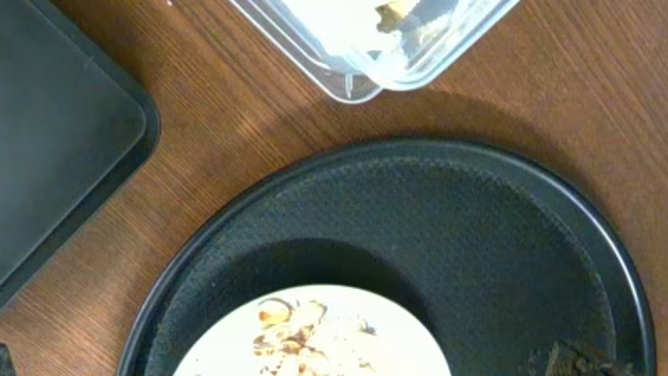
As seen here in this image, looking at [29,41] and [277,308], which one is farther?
[277,308]

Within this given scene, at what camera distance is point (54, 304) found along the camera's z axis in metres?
0.30

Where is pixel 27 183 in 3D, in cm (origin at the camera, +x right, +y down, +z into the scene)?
(-17.0, -0.2, 28.8)

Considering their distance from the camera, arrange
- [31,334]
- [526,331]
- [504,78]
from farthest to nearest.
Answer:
1. [526,331]
2. [504,78]
3. [31,334]

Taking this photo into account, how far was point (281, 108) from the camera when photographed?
32.1 centimetres

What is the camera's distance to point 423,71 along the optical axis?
229 mm

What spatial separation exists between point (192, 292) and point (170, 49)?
0.468ft

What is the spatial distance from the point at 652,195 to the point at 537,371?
0.15 m

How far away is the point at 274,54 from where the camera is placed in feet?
1.03

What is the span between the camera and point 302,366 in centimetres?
33.5

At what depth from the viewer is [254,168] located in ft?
1.06

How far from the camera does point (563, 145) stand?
37.4cm

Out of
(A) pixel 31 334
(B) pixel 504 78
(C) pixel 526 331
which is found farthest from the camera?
(C) pixel 526 331

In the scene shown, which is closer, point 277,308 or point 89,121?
point 89,121

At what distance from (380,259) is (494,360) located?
0.11 meters

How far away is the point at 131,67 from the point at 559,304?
32.0cm

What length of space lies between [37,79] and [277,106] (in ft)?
0.44

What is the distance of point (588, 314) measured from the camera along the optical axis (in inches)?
15.62

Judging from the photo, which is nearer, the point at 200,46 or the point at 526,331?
the point at 200,46

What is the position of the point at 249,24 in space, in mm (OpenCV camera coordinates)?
(-49, -94, 308)

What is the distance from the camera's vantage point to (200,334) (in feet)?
1.07

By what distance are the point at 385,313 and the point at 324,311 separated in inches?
1.53

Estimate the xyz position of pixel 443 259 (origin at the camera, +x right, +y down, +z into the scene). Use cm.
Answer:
(7.0, 4.6, 36.1)
